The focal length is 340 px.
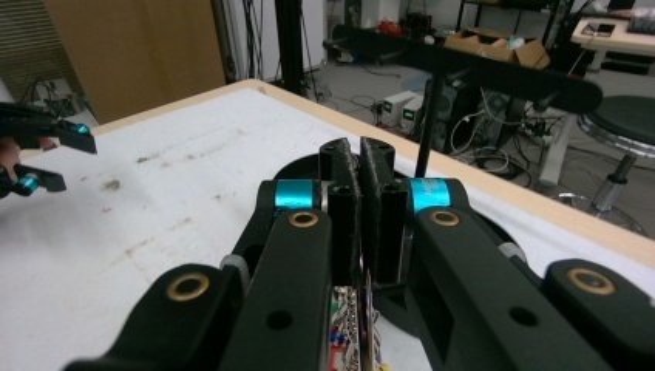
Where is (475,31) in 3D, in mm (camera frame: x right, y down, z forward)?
(1110, -1154, 2489)

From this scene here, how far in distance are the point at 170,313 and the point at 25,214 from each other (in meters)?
0.51

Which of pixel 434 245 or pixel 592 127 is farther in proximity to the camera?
pixel 592 127

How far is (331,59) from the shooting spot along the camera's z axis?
2912 millimetres

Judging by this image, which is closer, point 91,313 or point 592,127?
point 91,313

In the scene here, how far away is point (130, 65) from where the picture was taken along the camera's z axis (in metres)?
1.68

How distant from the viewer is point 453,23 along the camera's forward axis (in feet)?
9.76

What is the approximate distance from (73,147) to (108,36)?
156.2 centimetres

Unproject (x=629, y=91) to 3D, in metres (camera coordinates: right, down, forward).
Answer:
(1.154, -0.359, 1.269)

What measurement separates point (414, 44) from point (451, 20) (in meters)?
3.16

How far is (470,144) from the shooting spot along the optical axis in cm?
171.2

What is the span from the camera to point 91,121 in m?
1.81

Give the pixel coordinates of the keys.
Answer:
[349,342]

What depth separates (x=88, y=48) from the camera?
1.55 m

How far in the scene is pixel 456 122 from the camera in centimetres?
159.0

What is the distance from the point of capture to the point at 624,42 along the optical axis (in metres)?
0.95

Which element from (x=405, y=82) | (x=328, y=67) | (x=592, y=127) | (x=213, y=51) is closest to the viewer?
(x=592, y=127)
